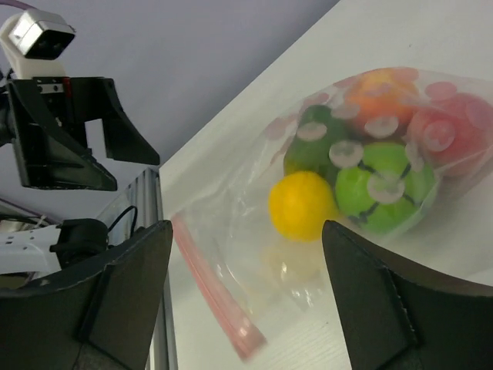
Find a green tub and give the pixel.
I don't see the green tub anywhere in the frame.

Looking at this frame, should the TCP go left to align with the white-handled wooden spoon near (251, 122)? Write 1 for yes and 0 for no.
I'd need a view that shows the white-handled wooden spoon, and this one doesn't.

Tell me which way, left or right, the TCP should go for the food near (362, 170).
right

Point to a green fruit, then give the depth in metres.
(377, 189), 0.250 m

